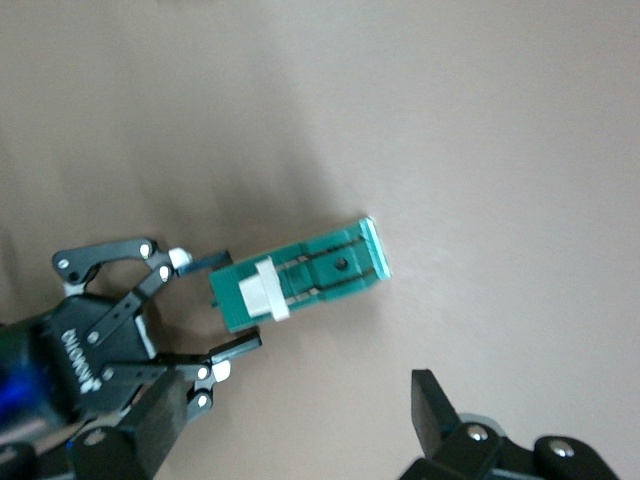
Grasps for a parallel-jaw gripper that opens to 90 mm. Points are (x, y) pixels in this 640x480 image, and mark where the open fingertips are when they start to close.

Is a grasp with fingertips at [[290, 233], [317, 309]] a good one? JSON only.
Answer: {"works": true}

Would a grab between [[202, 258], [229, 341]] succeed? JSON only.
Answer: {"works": false, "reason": "off_balance"}

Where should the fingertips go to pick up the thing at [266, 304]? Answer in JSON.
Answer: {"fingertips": [[282, 230], [312, 317]]}

